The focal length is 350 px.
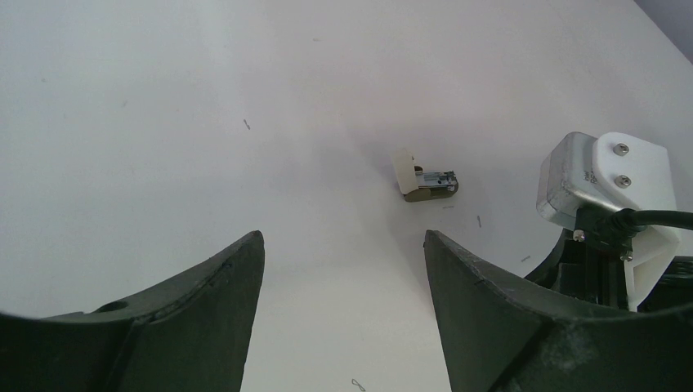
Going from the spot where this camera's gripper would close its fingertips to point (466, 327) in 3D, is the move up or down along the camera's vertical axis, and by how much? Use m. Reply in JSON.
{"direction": "down", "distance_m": 0.019}

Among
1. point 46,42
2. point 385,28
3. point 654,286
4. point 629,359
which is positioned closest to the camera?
point 629,359

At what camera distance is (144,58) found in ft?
1.159

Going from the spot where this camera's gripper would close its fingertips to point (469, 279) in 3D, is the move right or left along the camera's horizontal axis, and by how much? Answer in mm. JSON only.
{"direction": "right", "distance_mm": 35}

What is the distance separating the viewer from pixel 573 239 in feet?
0.638

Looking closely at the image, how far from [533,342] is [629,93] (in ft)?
2.048

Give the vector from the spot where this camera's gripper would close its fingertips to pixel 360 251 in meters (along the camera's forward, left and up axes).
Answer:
(0.163, -0.012, -0.029)

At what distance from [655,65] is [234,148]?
2.235ft

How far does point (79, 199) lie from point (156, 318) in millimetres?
279

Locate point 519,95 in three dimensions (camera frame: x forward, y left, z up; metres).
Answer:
(0.459, -0.223, 0.136)

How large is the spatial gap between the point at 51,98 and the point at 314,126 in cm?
23.6

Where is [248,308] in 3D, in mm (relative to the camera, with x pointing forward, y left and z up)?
(124, 35, -38)

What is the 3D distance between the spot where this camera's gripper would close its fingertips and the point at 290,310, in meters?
0.153

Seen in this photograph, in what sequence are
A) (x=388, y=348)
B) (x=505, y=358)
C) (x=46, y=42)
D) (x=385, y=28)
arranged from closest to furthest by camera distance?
(x=505, y=358)
(x=388, y=348)
(x=46, y=42)
(x=385, y=28)

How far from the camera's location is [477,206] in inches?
14.32

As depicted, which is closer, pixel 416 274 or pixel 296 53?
pixel 416 274

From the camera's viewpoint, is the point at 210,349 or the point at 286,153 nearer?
the point at 210,349

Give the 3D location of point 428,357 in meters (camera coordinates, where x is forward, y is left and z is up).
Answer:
(0.285, -0.064, -0.128)

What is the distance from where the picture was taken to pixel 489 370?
3.25 inches

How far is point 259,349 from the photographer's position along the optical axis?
0.260 metres

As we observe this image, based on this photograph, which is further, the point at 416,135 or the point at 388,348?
the point at 416,135

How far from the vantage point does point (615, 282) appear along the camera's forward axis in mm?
176

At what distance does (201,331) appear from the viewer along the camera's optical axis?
0.085m

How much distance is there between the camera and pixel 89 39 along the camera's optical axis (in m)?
0.349

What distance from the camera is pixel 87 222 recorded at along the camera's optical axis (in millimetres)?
273

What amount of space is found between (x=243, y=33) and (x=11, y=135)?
23.7 centimetres

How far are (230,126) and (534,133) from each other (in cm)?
35.5
